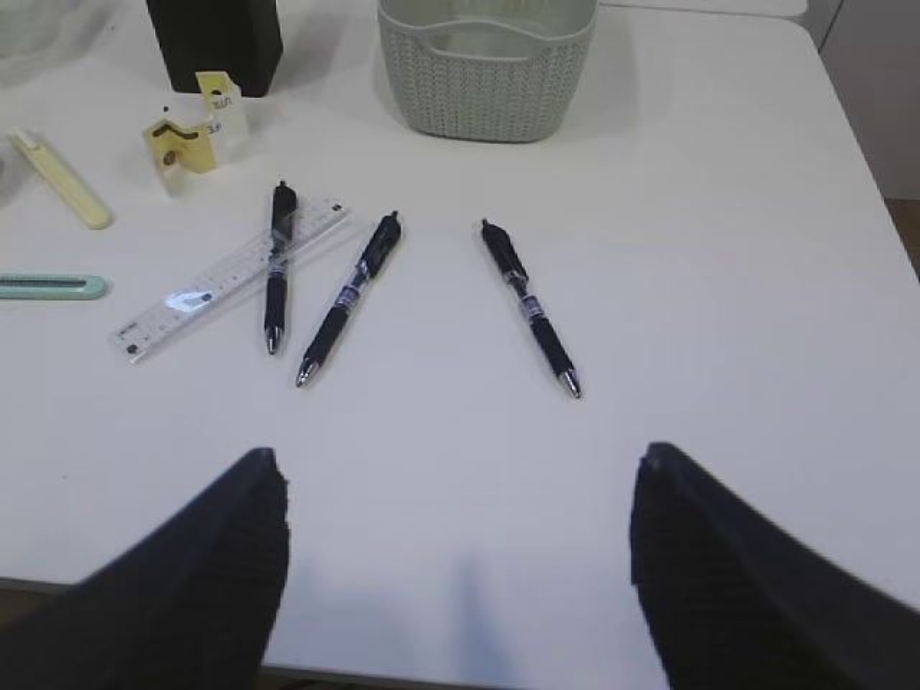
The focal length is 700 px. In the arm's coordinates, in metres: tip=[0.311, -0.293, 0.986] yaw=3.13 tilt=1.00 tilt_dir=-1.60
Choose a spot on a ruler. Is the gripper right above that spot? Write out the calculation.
Ruler: pixel (151, 329)
Going straight down, the gripper lands at: (429, 655)
Offset right in the picture ~ -0.163 m
Offset up in the picture ~ 0.176 m
Picture right, in the arm's axes = (cos(yaw), sin(yaw)) = (cos(3.13), sin(3.13)) = (-1.000, 0.012)
Picture up, in the arm's axes = (-sin(yaw), cos(yaw)) = (-0.012, -1.000)
Move = offset right * picture right + offset up * picture up = -0.163 * (-1.000, 0.012) + 0.176 * (-0.012, -1.000) = (0.161, -0.178) m
Goal = tip + move = (0.311, -0.293) + (0.161, -0.178) = (0.472, -0.471) m
Length of the move = sqrt(0.161**2 + (-0.178)**2) = 0.240 m
Lined up (within 0.02 m)? 0.240 >= 0.02, so no
